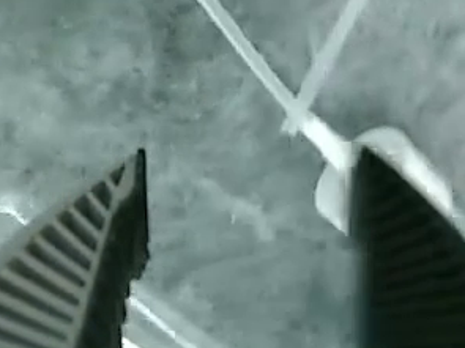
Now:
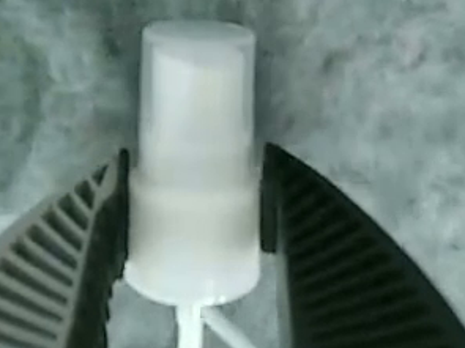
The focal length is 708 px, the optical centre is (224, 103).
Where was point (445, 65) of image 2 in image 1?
out of view
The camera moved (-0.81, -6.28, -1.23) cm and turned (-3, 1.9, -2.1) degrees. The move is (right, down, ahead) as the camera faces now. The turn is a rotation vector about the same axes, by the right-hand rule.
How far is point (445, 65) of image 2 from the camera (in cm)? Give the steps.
Match in image 1: out of view, so can't triangulate
Depth ~ 12.0 cm
